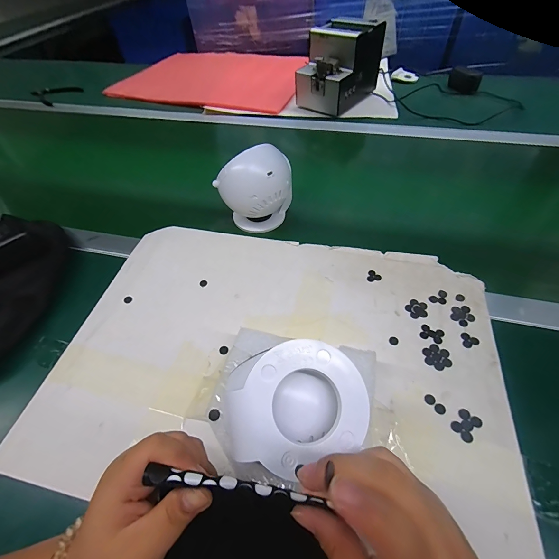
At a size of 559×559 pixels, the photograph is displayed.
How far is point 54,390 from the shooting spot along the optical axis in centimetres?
33.1

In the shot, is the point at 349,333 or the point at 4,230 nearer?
the point at 349,333

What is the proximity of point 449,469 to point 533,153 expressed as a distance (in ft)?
3.737

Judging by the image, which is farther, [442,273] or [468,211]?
[468,211]

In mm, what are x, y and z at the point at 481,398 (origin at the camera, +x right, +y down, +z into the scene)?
(207, 122, 304)

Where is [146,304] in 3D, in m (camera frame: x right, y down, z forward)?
(-0.178, 0.034, 0.396)

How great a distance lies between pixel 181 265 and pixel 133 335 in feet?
0.378

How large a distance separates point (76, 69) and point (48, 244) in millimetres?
1089

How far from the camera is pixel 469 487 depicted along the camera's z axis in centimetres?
26.0

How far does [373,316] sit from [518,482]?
0.638ft

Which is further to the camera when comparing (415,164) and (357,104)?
(415,164)

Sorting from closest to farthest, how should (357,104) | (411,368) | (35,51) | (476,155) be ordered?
(411,368) → (357,104) → (476,155) → (35,51)

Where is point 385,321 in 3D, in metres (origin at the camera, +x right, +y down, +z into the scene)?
(0.130, 0.051, 0.364)

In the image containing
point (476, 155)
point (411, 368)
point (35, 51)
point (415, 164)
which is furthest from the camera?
point (35, 51)

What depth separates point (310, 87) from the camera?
2.319 ft

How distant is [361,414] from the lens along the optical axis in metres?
0.201

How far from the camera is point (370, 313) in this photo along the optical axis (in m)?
0.372

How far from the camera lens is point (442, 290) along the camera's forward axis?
1.259 feet

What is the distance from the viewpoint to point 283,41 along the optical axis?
98.2cm

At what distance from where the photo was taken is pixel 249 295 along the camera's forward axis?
399mm

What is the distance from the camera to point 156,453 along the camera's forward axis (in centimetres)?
17.4

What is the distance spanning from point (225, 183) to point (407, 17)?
887 millimetres

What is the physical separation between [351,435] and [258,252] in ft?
0.972
